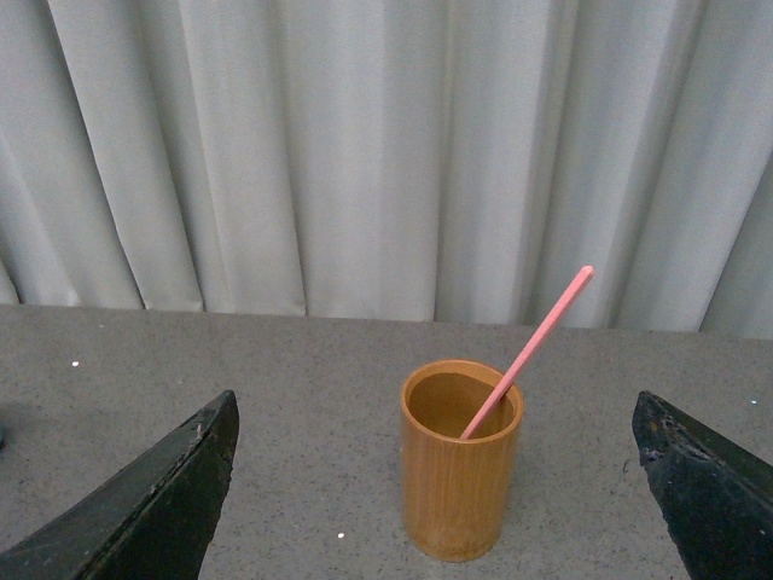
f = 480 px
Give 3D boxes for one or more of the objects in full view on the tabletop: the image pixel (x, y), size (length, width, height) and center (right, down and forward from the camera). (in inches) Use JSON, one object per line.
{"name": "brown cup", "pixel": [455, 491], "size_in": [3.1, 3.1, 5.1], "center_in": [2.0, 5.1, 14.0]}

